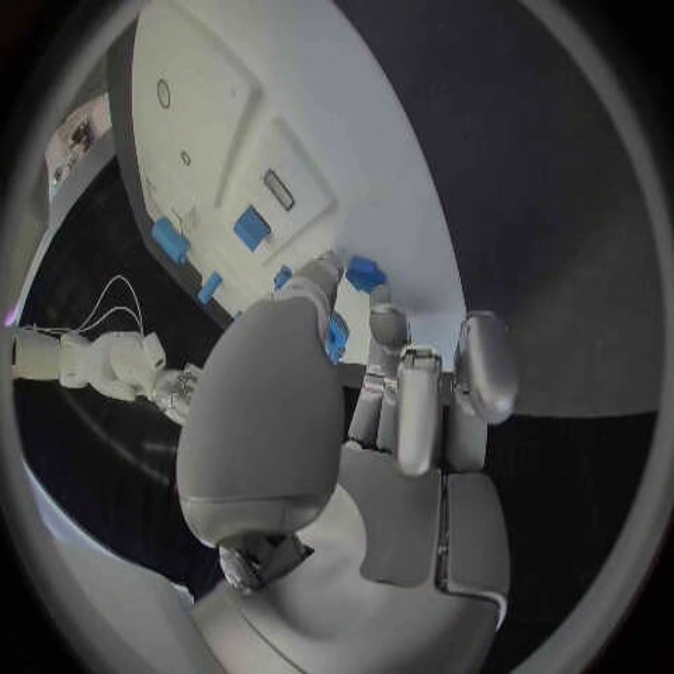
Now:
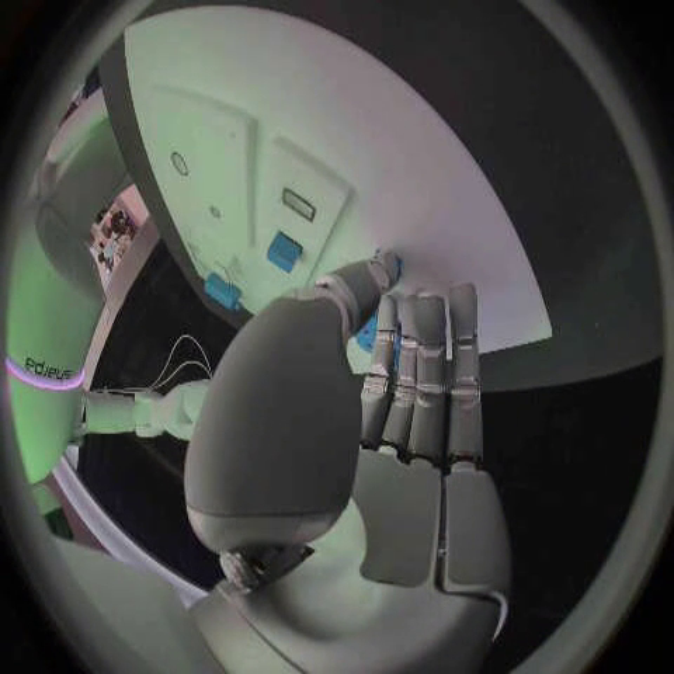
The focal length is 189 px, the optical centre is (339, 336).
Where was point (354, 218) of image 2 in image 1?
[328, 223]
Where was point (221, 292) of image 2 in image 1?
[168, 240]
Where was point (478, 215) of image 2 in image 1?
[437, 264]
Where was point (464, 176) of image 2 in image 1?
[436, 230]
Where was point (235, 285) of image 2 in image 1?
[186, 238]
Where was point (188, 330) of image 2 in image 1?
[123, 271]
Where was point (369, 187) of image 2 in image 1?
[352, 204]
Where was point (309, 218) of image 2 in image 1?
[286, 207]
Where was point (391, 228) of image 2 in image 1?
[359, 244]
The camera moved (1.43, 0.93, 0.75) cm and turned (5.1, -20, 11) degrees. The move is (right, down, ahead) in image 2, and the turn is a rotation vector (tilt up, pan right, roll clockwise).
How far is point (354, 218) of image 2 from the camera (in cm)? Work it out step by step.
In image 1: (328, 223)
Lens distortion: too large to triangulate
Estimated depth ≈ 11.3 cm
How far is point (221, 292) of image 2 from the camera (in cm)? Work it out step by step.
In image 1: (168, 240)
Lens distortion: too large to triangulate
Estimated depth ≈ 26.9 cm
